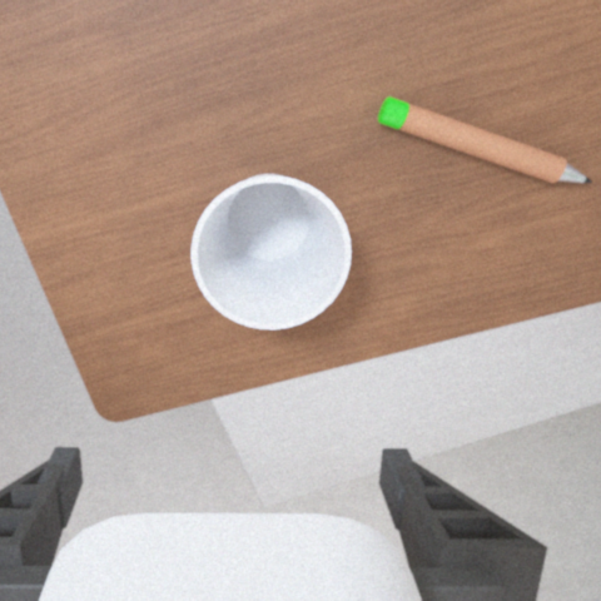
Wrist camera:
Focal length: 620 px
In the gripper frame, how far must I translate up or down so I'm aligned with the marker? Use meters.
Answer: up: 0.063
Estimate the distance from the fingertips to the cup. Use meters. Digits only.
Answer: 0.284
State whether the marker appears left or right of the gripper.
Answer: right
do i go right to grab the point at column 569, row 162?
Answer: Yes
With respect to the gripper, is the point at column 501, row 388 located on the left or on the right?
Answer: right
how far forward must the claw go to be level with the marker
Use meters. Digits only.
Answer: 0.262
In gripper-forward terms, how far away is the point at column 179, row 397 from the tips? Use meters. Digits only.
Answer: 0.292
